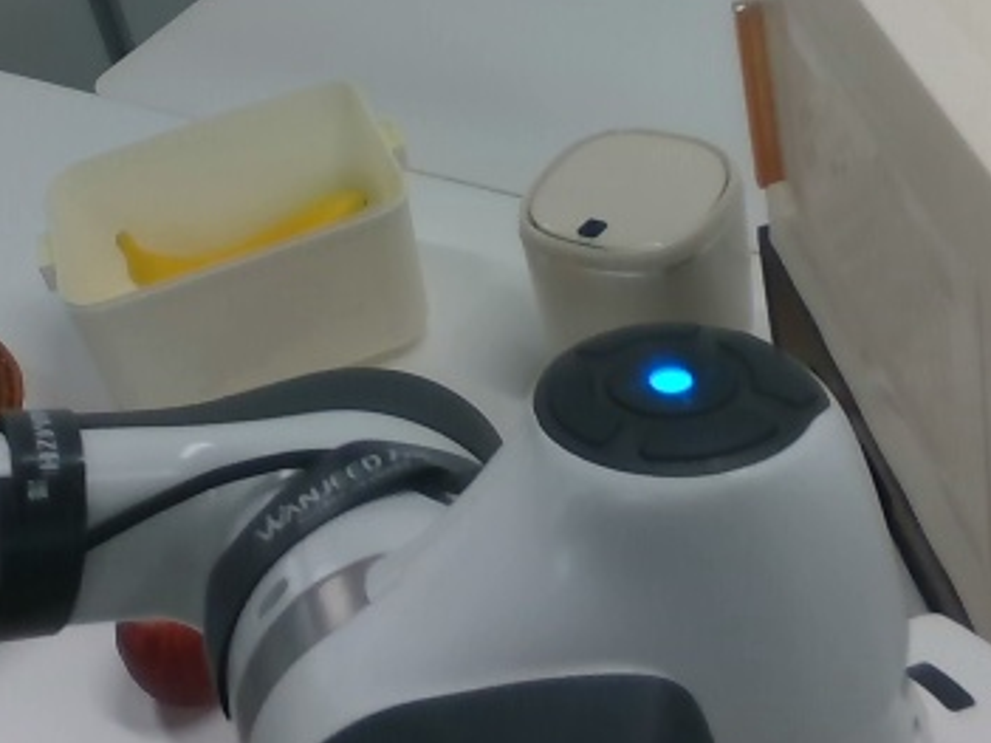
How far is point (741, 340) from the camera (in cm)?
43.8
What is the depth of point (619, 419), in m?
0.410
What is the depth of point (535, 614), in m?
0.403
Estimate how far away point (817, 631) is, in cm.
40.8
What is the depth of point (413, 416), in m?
0.508
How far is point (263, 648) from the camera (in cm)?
44.2
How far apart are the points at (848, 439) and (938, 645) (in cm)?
14.0
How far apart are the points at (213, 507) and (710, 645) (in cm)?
15.7
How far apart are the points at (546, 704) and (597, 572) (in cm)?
3.3
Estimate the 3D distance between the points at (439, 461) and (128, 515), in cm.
9.0
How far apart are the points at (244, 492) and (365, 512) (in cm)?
4.8
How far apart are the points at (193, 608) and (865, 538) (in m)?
0.203
